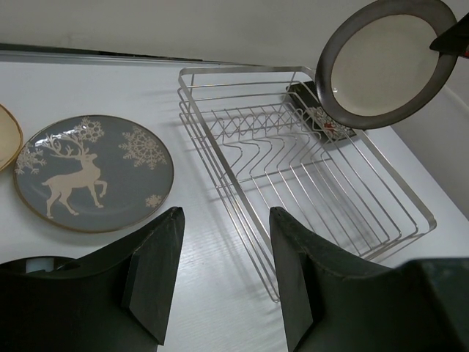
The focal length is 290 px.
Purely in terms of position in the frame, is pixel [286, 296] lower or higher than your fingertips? Lower.
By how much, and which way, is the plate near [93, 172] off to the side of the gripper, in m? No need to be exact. Left 0.21 m.
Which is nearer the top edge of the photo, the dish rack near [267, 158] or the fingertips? The dish rack near [267, 158].
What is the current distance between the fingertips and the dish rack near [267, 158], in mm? ~433 mm.
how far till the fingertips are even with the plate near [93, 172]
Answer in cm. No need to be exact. ~20 cm.
